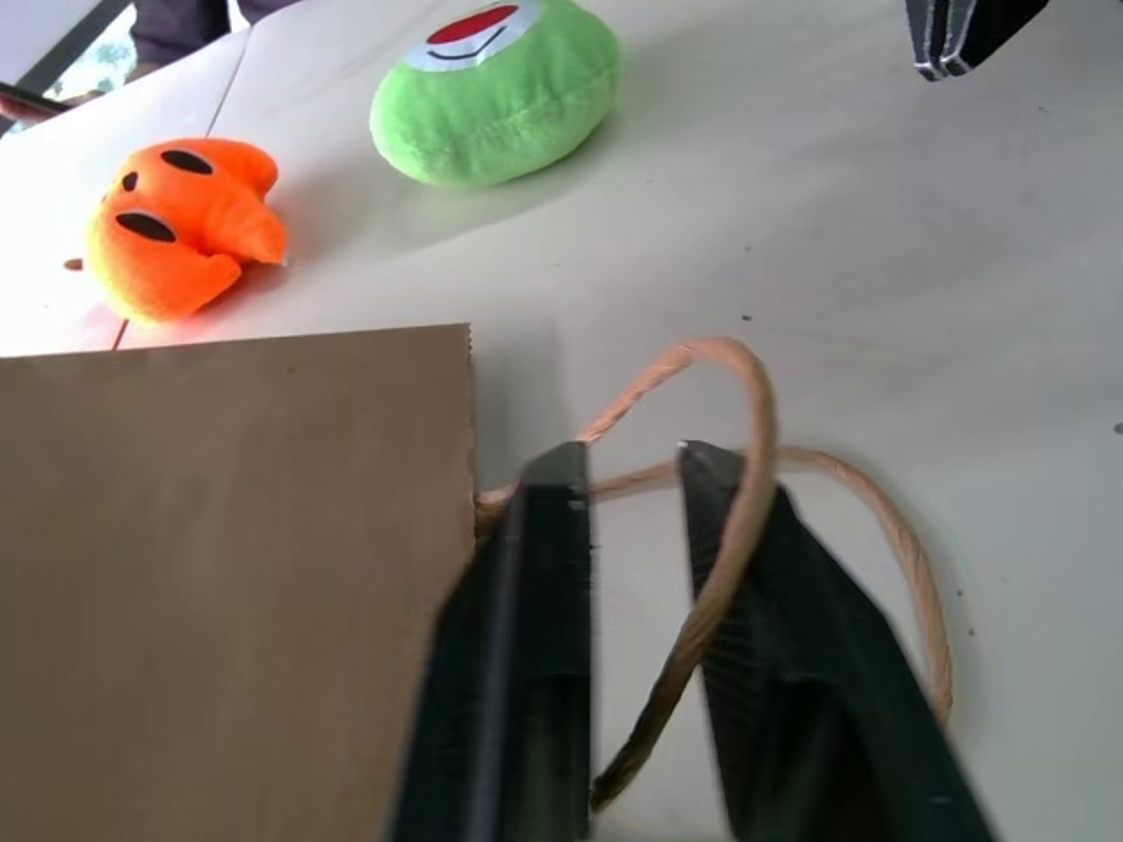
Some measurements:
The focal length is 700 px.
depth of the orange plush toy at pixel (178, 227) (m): 0.27
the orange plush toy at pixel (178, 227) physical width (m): 0.09
